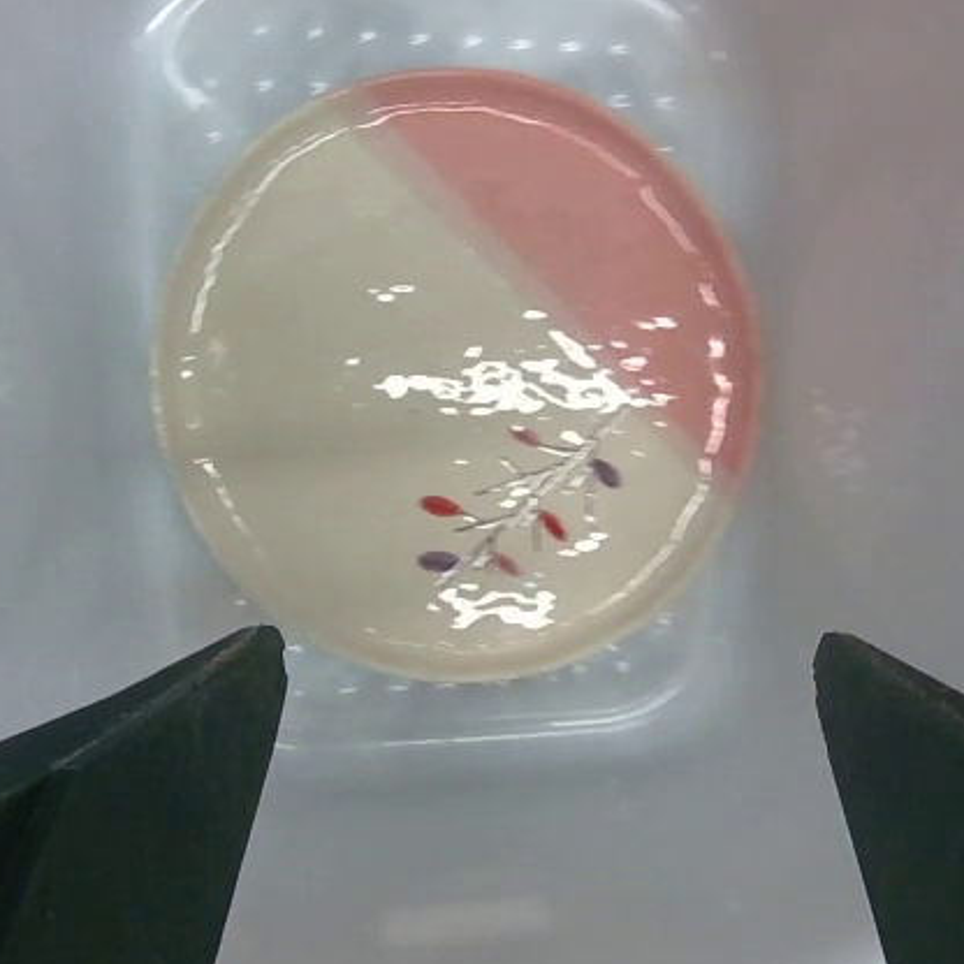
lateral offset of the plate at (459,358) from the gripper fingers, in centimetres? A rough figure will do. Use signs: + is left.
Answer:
3
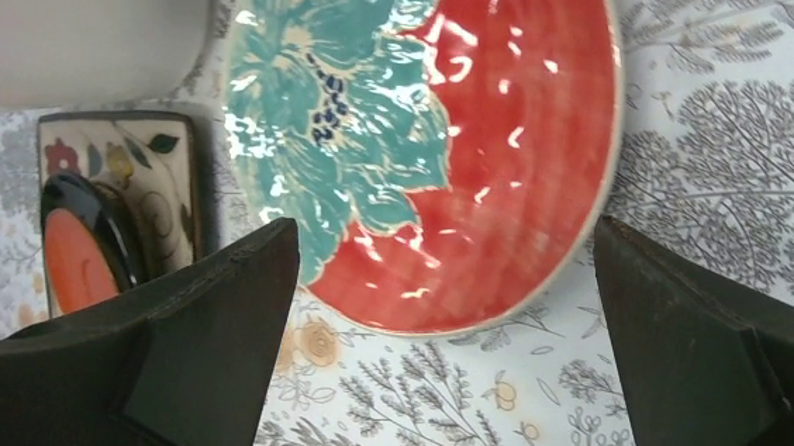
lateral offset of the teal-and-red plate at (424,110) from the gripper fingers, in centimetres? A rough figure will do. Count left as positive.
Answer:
1
